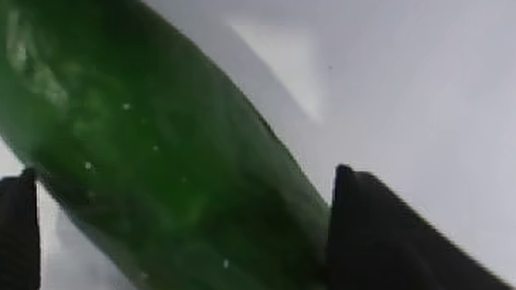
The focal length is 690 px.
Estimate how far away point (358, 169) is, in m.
0.179
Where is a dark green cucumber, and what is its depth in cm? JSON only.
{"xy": [147, 143], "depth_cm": 11.2}
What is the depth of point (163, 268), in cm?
11.6
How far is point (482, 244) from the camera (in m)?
0.199
